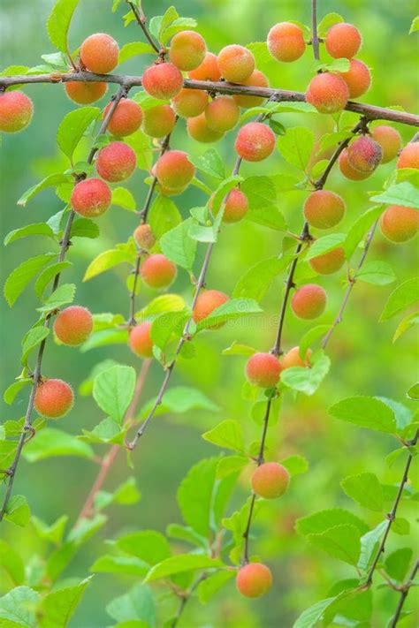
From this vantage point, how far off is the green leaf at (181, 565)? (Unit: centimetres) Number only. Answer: 50.5
